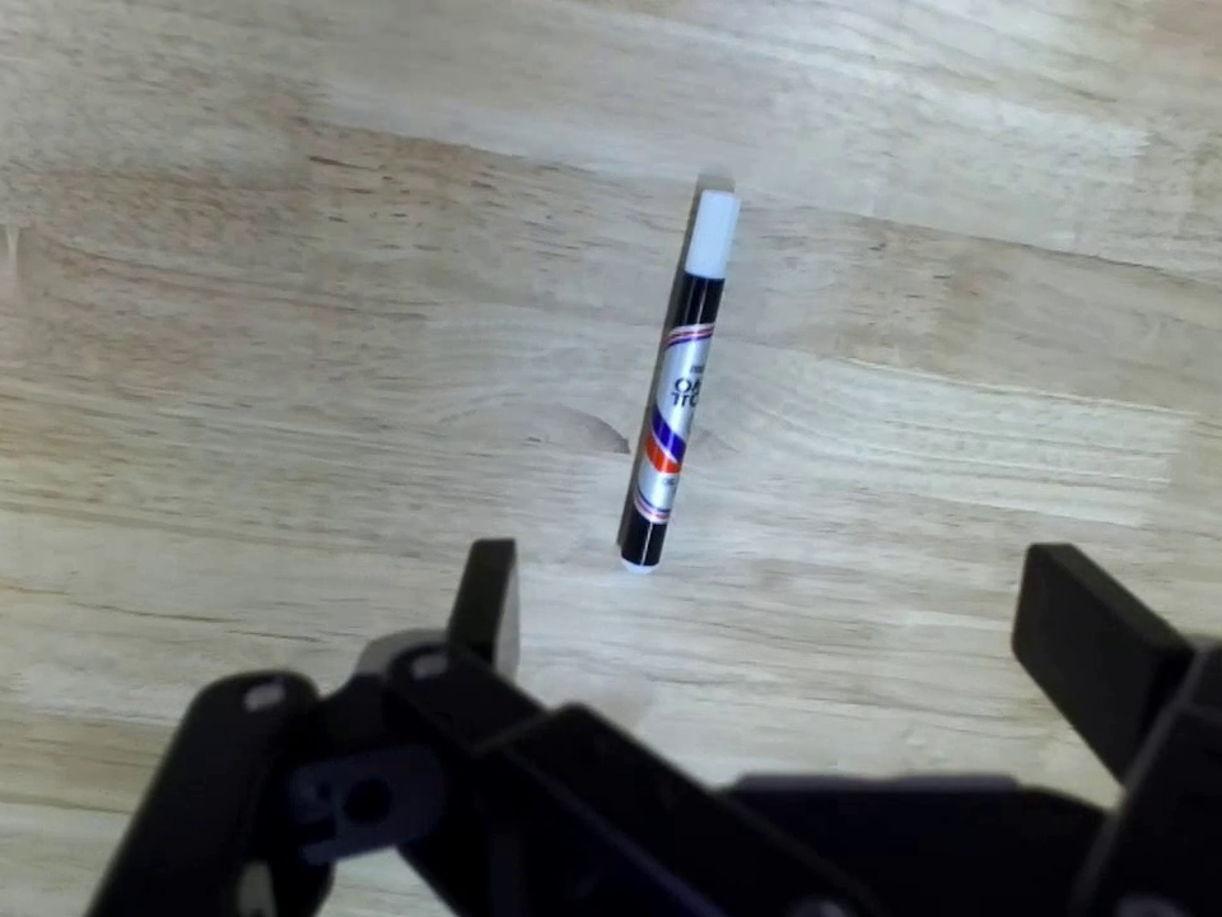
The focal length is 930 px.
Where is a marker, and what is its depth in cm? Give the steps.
Position in the image: (698, 291)
Endpoints: (635, 570), (719, 191)
Span in pixels = √((719 - 635)² + (570 - 191)²) = 388 px
Physical span ≈ 14.6 cm
Distance from the camera = focal length · physical span / span in pixels = 930 · 14.6 / 388 = 35.0 cm
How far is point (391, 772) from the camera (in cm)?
11.3
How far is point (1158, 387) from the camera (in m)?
0.36
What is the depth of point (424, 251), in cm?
33.0
